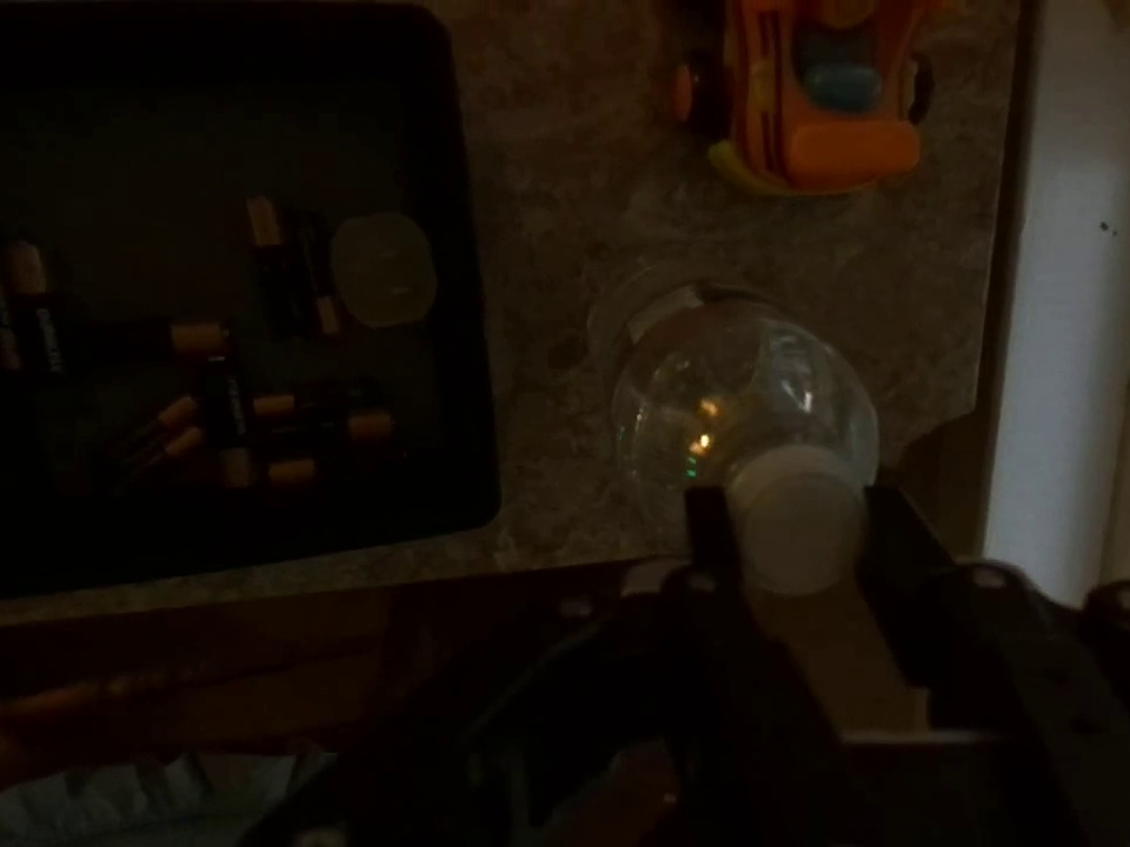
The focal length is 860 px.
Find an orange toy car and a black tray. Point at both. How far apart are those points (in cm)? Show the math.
Orange toy car: at (809, 104), depth ≈ 29.8 cm
Black tray: at (323, 74), depth ≈ 28.8 cm
Gap across the image ≈ 16.4 cm
Depth gap = 29.8 − 28.8 = 1.0 cm
Distance = √(gap across the image² + depth gap²) = √(16.4² + 1.0²) = 16.4 cm
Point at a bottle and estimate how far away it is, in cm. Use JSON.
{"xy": [793, 462], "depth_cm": 15.5}
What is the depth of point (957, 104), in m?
0.364
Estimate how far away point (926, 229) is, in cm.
37.7
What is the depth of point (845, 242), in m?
0.369
